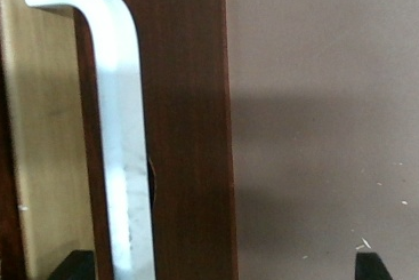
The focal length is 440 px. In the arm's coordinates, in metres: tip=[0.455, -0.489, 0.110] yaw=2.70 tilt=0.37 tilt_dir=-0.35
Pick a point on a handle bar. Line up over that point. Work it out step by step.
Handle bar: pixel (126, 173)
Going straight down, the gripper lands at: (305, 185)
Gap right in the image ≈ -0.014 m
Gap up in the image ≈ 0.048 m
Image right, in the arm's axes = (cos(yaw), sin(yaw)) = (cos(2.70), sin(2.70)) = (-0.904, 0.427)
Image up, in the arm's axes = (-sin(yaw), cos(yaw)) = (-0.427, -0.904)
Move = gap right × image right + gap up × image up = -0.014 × (-0.904, 0.427) + 0.048 × (-0.427, -0.904) = (-0.008, -0.049) m
New position = tip + move = (0.455, -0.489) + (-0.008, -0.049) = (0.447, -0.538) m
Length of the move = √((-0.008)² + (-0.049)²) = 0.050 m
Lined up already (within 0.02 m)? 0.050 ≥ 0.02, so no
